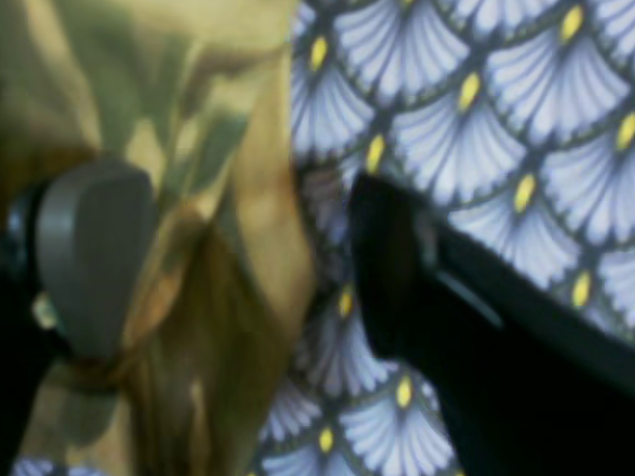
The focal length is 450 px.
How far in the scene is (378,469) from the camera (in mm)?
135

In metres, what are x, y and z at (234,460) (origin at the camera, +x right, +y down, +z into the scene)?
(-0.025, 0.065, 0.129)

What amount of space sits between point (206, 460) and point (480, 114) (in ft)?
0.395

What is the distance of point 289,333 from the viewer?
12.2 centimetres

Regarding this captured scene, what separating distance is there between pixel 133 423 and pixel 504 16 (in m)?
0.144

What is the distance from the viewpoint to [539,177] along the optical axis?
0.417ft

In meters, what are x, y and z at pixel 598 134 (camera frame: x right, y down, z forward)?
(0.069, -0.026, 0.127)

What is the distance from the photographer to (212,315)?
4.67 inches

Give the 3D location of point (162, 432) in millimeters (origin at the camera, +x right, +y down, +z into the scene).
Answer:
(-44, 55, 121)

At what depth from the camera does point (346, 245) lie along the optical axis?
4.94 inches

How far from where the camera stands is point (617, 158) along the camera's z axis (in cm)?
12.8

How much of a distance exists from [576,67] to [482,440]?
95 millimetres

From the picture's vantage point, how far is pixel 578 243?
0.130 m

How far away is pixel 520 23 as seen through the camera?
0.397 feet

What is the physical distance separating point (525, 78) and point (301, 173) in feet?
0.198

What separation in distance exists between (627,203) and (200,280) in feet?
0.366

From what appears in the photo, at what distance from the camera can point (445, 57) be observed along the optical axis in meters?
0.121

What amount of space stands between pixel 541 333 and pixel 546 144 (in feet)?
0.247
